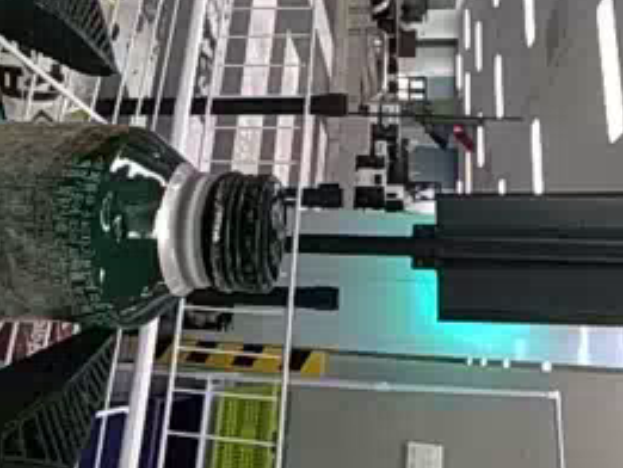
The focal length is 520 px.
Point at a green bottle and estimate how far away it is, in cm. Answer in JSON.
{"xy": [58, 220], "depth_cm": 14.6}
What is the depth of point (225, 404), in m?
1.639
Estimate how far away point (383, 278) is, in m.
2.033
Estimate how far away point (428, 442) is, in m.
1.794
